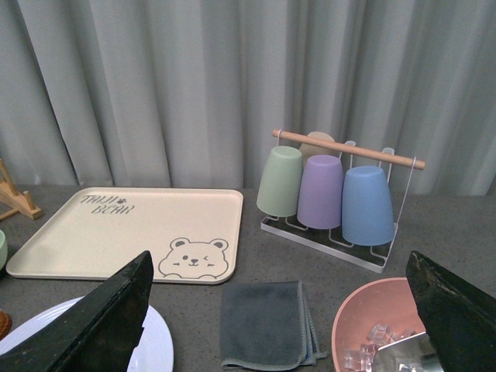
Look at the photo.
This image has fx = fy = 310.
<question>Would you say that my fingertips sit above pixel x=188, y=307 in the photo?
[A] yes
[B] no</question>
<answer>A</answer>
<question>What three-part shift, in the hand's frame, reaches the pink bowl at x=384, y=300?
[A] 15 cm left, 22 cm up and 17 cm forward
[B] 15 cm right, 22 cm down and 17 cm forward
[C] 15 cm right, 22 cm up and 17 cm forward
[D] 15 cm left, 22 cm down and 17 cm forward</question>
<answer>B</answer>
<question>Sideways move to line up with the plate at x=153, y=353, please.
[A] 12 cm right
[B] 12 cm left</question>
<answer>B</answer>
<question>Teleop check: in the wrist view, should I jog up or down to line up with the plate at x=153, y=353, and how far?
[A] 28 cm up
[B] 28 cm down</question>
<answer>B</answer>
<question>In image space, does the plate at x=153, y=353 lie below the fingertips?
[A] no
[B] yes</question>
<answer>B</answer>
